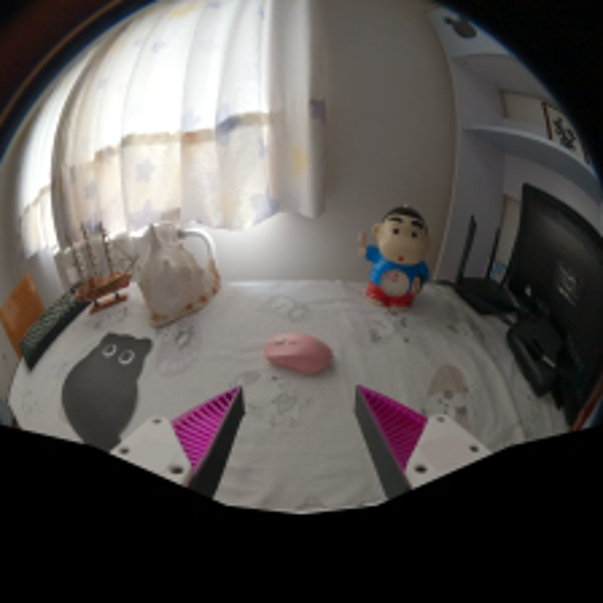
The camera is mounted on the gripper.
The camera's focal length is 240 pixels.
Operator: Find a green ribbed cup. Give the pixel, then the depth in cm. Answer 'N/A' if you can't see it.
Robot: N/A
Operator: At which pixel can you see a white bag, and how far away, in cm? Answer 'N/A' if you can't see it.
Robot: (176,270), 42.0 cm
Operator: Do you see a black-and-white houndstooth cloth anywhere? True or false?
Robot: False
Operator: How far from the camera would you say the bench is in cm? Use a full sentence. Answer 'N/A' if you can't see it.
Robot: N/A
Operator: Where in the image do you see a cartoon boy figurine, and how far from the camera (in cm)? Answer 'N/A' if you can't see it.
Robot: (399,262), 44.0 cm
